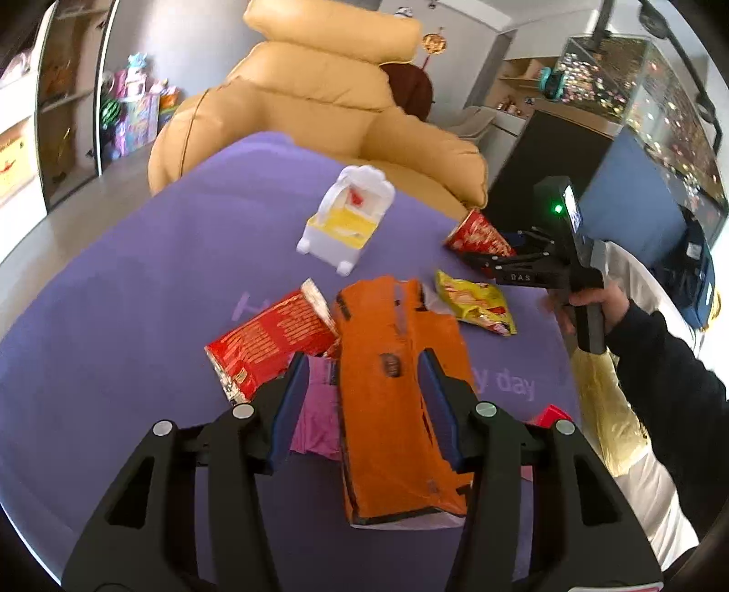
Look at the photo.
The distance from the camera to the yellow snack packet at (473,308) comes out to 264 millimeters.
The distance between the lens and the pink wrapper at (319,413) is 136 millimeters.
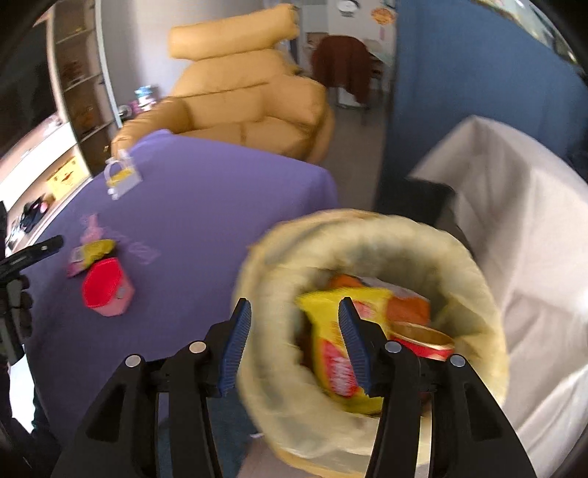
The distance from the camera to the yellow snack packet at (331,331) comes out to 176 millimeters.
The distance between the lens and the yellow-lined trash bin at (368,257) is 243 millimeters.
